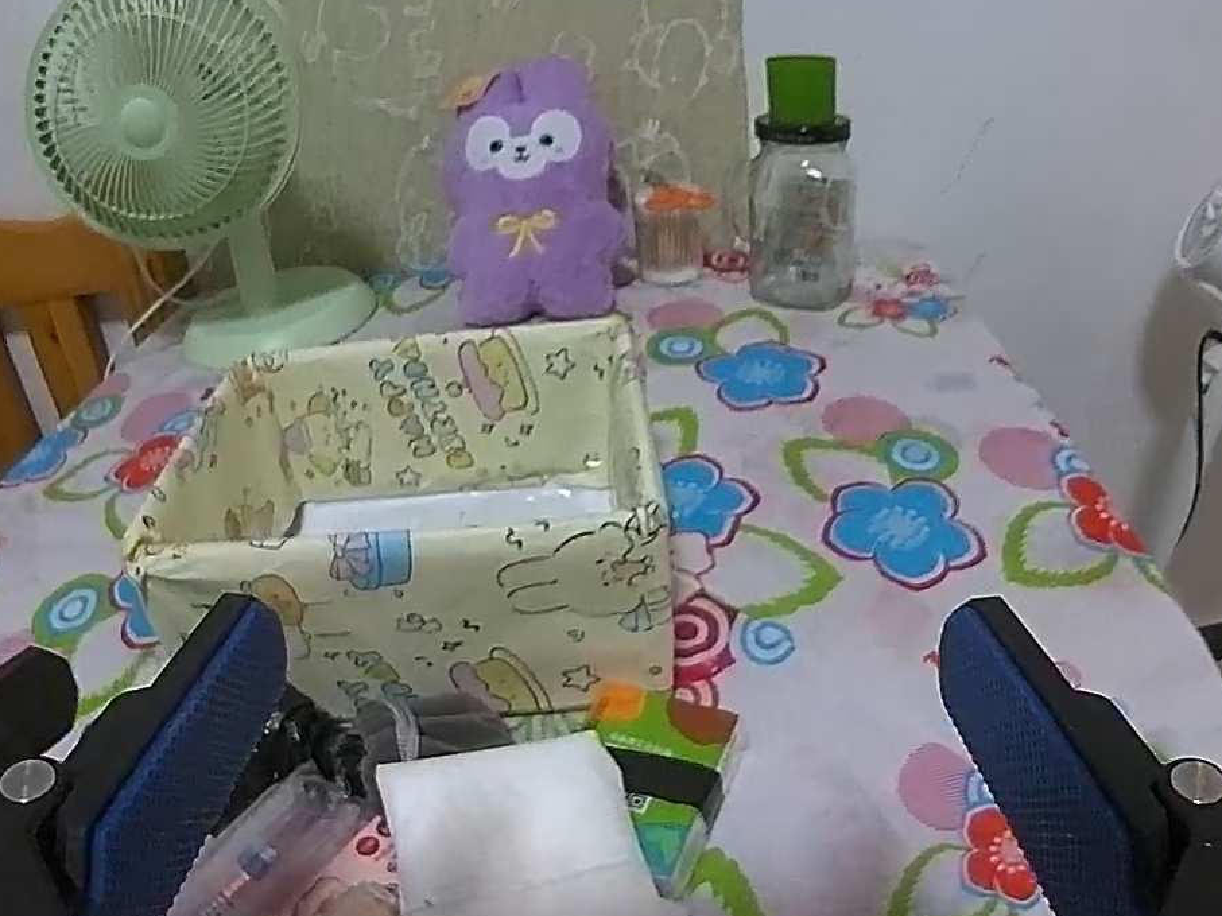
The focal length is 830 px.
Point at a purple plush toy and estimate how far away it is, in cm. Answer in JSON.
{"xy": [538, 231], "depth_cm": 60.9}
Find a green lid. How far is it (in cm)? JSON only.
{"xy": [800, 84], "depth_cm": 55.0}
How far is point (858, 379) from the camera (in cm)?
52.0
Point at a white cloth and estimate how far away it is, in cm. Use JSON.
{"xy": [531, 911], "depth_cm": 18.5}
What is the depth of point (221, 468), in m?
0.341
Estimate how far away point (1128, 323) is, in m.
0.767
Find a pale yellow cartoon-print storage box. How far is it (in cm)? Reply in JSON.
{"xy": [523, 613], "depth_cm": 27.5}
